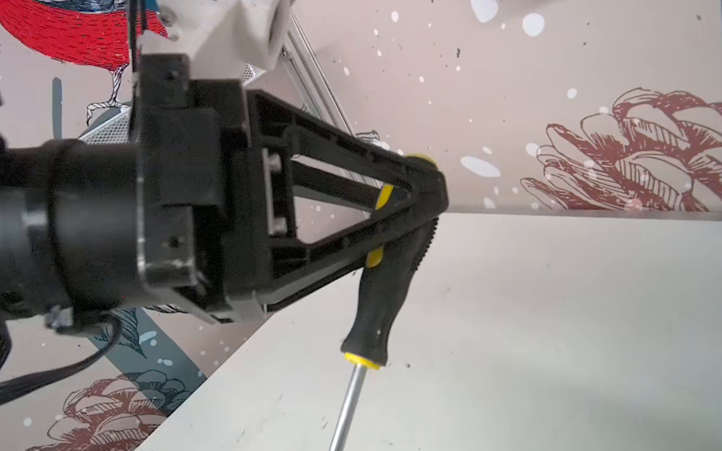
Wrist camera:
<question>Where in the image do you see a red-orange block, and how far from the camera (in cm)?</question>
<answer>not in this picture</answer>
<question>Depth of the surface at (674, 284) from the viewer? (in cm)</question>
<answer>35.7 cm</answer>
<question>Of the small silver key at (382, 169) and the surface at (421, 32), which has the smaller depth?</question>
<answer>no small silver key in view</answer>
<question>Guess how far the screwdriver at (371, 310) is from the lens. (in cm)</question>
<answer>14.7 cm</answer>
